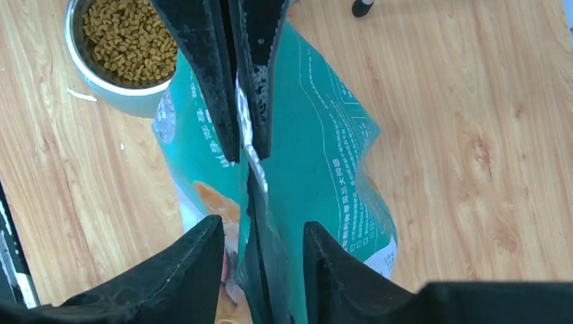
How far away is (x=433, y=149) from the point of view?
19.45 inches

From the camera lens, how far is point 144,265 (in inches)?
3.92

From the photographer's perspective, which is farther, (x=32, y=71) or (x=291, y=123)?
(x=32, y=71)

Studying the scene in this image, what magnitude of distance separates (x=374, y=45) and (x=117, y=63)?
11.54 inches

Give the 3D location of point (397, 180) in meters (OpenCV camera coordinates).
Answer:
(0.134, 0.023, 0.489)

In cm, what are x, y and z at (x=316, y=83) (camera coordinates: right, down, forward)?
(1.5, -4.1, 21.0)

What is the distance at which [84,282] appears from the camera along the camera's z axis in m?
0.443

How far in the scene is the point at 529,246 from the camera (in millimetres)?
512

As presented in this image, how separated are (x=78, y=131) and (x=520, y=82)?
21.05 inches

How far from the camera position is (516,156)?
0.508 meters

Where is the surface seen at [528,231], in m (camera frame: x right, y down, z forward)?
(0.311, 0.090, 0.512)

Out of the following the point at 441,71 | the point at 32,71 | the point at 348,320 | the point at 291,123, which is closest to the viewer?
the point at 348,320

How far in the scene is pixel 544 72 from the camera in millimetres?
512

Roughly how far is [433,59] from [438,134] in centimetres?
9.0

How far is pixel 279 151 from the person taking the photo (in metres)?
0.177

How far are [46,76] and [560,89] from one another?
2.030 ft

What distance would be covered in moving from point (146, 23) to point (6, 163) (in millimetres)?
219

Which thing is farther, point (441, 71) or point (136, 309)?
point (441, 71)

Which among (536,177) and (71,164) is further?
(536,177)

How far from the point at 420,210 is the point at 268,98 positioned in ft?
1.394

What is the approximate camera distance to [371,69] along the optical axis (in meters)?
0.483

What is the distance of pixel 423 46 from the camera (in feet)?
1.611

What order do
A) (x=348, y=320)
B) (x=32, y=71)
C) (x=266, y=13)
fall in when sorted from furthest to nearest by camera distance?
(x=32, y=71), (x=266, y=13), (x=348, y=320)
